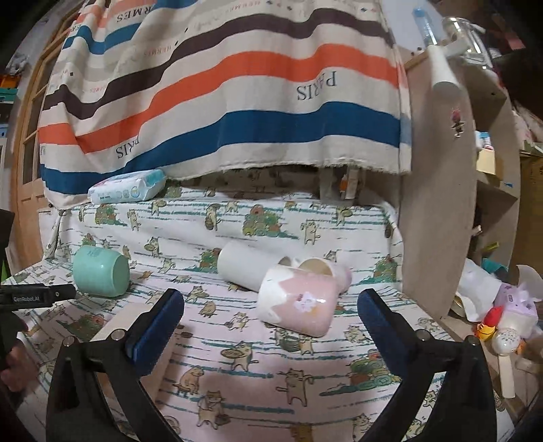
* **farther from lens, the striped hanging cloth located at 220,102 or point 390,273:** point 390,273
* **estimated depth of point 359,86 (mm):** 291
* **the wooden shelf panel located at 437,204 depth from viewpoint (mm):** 279
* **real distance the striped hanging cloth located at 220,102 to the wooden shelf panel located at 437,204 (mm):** 453
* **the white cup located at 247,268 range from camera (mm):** 342
